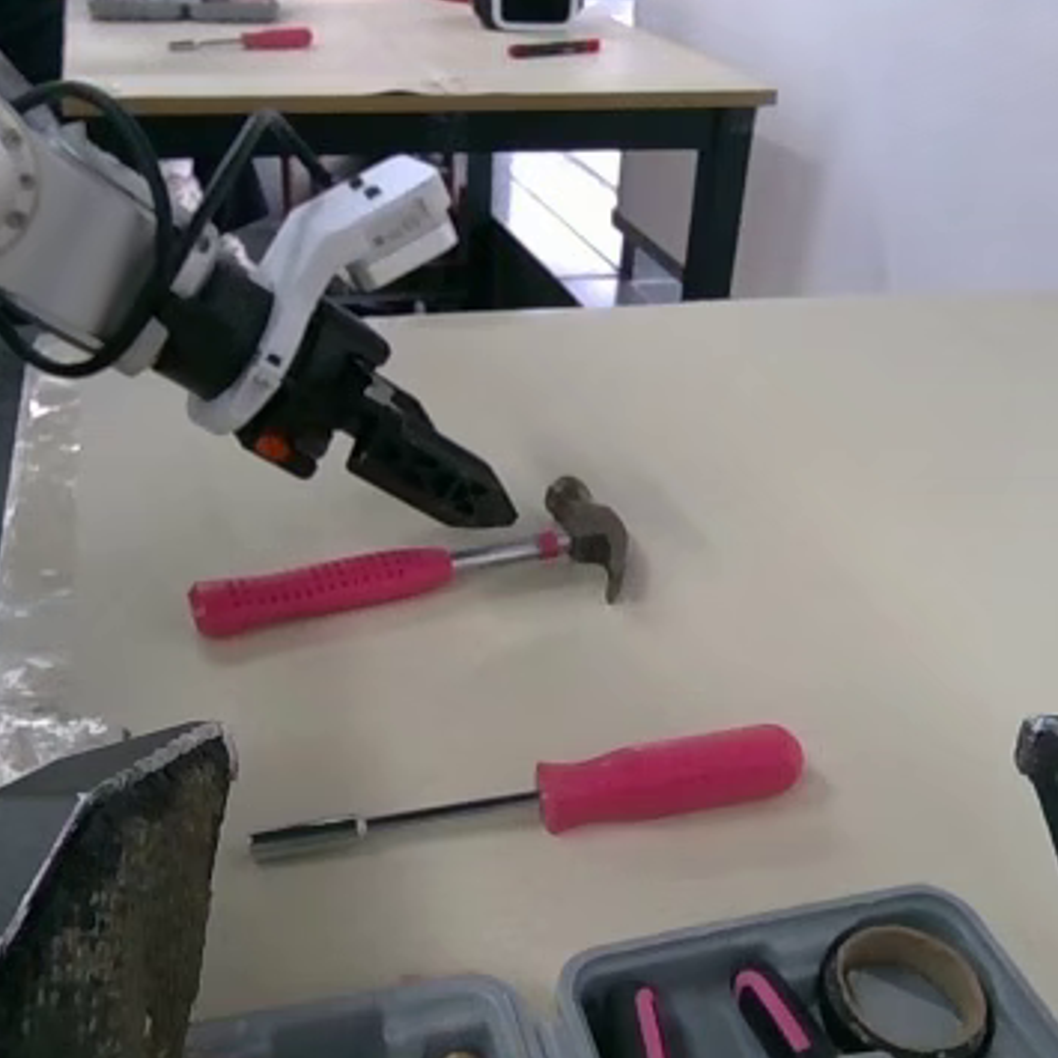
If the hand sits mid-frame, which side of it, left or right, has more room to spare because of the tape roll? left
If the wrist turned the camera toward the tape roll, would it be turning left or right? right
